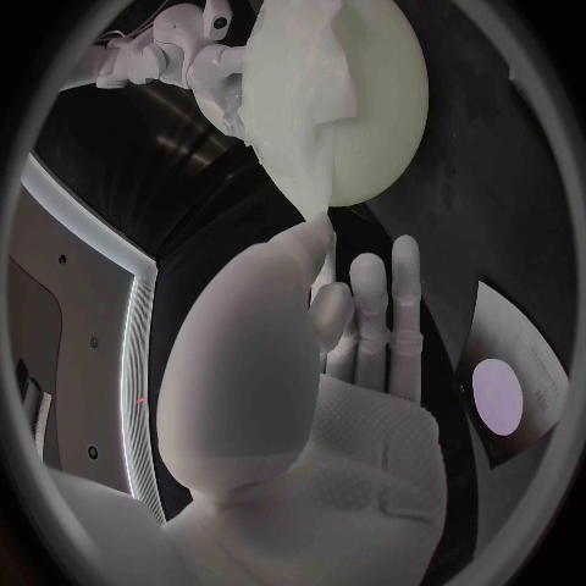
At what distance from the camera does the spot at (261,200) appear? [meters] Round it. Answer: The camera is 0.75 meters from the spot at (261,200).
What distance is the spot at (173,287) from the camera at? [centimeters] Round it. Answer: Somewhere near 90 centimeters.
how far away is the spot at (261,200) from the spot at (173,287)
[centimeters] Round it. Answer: ~72 centimeters
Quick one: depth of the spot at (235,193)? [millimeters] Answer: It's 827 millimeters away.
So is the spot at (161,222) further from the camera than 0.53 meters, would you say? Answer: Yes
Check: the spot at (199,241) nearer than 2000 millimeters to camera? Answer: Yes
